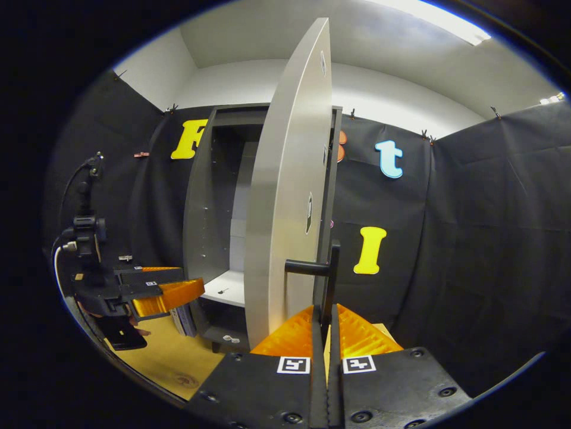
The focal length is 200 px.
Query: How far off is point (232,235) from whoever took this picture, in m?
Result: 0.750
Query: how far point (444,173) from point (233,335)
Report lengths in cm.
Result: 142.3
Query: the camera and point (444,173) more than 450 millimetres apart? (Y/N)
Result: Y
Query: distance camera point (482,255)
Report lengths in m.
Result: 0.497
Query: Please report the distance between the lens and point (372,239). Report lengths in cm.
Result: 99.5
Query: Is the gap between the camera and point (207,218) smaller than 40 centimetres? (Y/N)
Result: N
